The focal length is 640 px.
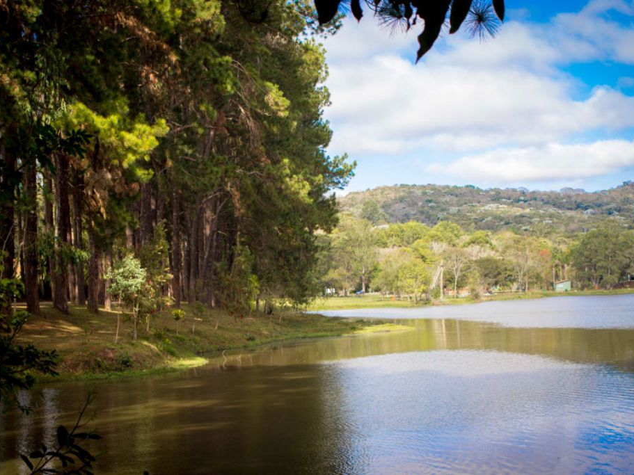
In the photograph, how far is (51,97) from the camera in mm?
17847

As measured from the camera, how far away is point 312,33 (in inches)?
1425

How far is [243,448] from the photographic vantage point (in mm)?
11496

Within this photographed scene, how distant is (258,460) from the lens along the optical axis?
10.7 metres

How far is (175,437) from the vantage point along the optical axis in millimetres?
12335

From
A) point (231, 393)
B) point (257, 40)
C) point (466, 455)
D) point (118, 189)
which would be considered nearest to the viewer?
point (466, 455)

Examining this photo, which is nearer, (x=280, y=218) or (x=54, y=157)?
(x=54, y=157)

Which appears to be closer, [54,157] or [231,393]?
[231,393]

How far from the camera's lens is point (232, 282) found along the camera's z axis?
1263 inches

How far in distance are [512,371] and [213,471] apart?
12898 millimetres

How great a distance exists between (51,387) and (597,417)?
13.6 metres

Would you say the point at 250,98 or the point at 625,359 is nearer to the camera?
the point at 625,359

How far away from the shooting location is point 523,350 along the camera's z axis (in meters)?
26.1

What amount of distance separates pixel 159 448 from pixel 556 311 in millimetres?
52967

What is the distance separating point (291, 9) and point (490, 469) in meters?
24.6

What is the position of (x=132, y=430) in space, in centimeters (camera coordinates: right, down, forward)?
(-367, 385, 1278)

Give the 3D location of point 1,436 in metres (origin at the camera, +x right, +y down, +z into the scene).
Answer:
(-5.98, 3.78, 12.22)

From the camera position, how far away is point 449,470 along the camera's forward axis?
981cm

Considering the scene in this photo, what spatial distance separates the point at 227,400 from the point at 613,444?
9.05 meters

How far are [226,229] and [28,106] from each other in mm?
21813

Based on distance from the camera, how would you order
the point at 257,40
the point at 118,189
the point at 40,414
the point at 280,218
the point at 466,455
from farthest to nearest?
the point at 280,218, the point at 257,40, the point at 118,189, the point at 40,414, the point at 466,455

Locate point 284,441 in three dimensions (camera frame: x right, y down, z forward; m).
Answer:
(-0.60, 3.81, 11.88)

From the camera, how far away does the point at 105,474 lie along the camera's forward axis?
32.3ft
